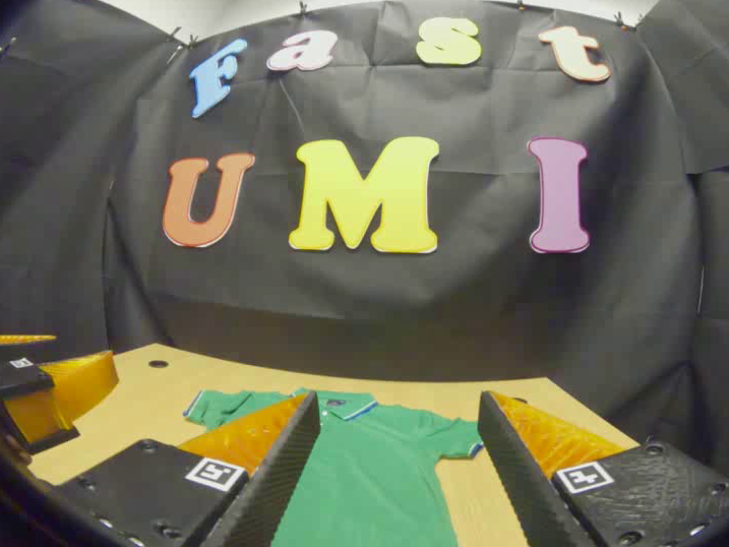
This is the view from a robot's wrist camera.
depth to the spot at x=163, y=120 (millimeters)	904
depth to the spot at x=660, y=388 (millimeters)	531
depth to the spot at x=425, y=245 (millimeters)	714
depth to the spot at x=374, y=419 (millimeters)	557
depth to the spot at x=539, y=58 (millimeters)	644
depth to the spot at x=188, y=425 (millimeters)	460
